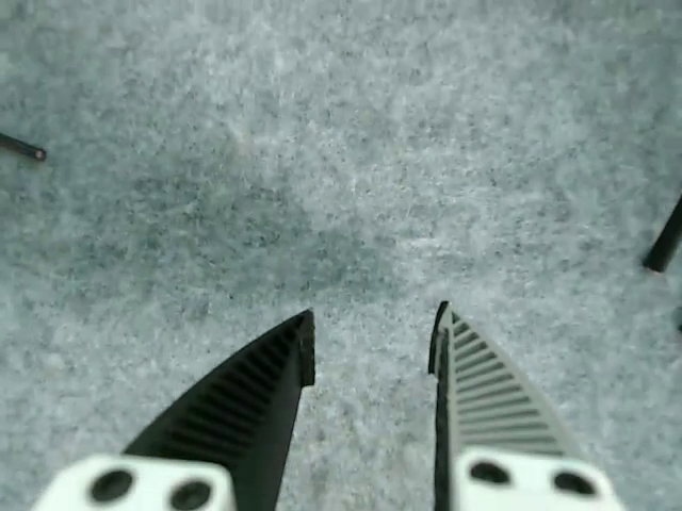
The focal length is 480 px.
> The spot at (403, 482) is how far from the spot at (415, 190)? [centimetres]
It comes to 9.0 centimeters.
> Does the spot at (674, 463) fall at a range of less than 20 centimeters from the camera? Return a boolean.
True
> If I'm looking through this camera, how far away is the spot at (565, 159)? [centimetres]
It's 13.5 centimeters away.
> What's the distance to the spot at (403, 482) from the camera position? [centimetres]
Somewhere near 14.9 centimeters.
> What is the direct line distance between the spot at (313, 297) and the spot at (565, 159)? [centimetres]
I get 8.1 centimeters.
